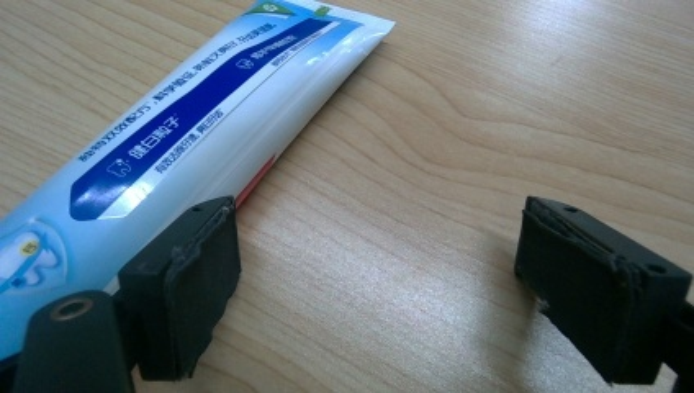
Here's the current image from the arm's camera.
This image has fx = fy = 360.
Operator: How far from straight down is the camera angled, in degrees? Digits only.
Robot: 28
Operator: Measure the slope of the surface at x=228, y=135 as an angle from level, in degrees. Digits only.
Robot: 39
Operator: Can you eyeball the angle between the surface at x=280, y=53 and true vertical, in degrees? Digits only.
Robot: 73
